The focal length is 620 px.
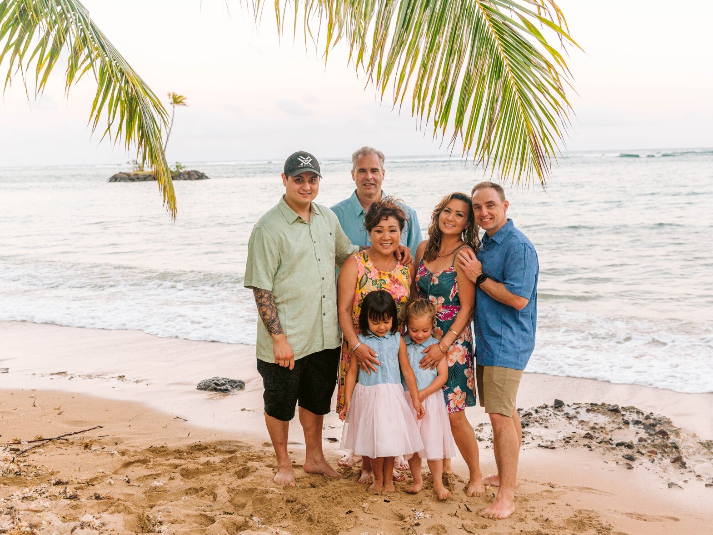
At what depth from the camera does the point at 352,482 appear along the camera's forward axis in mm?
4176

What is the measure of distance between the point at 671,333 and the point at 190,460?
6.72 m

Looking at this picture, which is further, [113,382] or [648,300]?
[648,300]

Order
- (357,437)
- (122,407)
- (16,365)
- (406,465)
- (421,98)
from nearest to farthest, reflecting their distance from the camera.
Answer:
(421,98) → (357,437) → (406,465) → (122,407) → (16,365)

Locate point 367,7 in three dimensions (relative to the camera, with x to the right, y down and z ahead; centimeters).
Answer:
(6, -130, 311)

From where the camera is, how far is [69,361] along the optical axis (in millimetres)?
7648

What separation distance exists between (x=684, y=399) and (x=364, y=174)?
13.2 feet

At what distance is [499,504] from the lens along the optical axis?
3.81 m

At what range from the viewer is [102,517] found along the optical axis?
3437mm

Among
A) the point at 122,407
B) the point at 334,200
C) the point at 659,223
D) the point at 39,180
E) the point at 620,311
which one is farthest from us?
the point at 39,180

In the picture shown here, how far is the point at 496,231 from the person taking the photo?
3855 mm

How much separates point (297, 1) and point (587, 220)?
20.0 meters

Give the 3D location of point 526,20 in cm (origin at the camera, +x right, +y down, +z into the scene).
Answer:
(80, -116, 290)

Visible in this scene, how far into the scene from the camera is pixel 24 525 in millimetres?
3241

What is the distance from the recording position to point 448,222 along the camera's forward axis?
382cm

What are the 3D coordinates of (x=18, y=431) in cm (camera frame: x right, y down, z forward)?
(-269, 131, 505)

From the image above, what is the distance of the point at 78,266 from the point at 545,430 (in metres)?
13.1

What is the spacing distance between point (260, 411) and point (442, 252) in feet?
9.22

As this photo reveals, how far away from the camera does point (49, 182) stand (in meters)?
69.2

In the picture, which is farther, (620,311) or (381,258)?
(620,311)

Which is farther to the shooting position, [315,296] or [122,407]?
[122,407]

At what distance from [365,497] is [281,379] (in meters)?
0.90

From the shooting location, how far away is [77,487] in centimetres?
387
